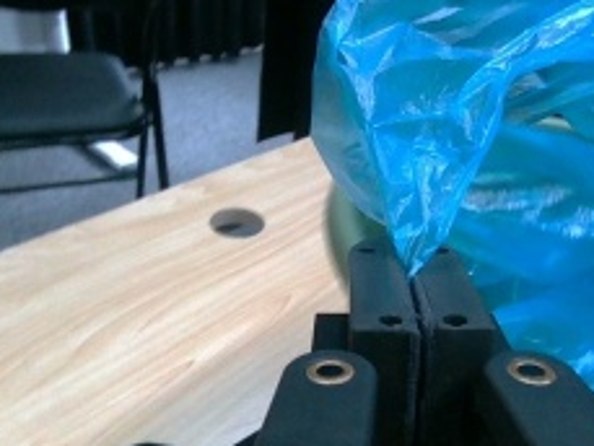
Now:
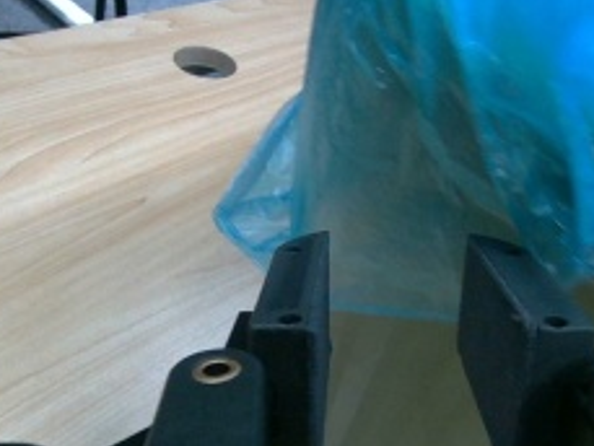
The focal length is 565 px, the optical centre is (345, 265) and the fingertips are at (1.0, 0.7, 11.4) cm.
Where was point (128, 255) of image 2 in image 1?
[181, 417]
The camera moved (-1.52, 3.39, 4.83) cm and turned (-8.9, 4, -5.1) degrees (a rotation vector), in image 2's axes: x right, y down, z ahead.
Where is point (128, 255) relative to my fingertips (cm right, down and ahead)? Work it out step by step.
Match in image 1: (181, 417)
Lens distortion: small
Corrected for the turn = (181, 417) rotated by (8.9, -4, 5.1) degrees = (133, 312)
Shift in y = 312 - 255 = 57 px
Pixels from centre = 312 - 265 = 47 px
Depth = (focal length * move down - pixels from centre * move ahead) / shift = (565 * 3.39 - 47 * 4.83) / 57 = (1915.35 - 227.01) / 57 = 1688.34 / 57 = 29.6 cm
Right of the camera = (x - centre x) * depth / focal length = (128 - 345) * 29.6 / 565 = -11.4 cm
Down from the camera = (y - centre y) * depth / focal length = (255 - 265) * 29.6 / 565 = -0.5 cm
Offset = (right, down, depth) - fingertips = (-11.4, -0.5, 29.6) - (1.0, 0.7, 11.4) = (-12.4, -1.2, 18.2) cm
If I closed now, would that point be between the fingertips? no
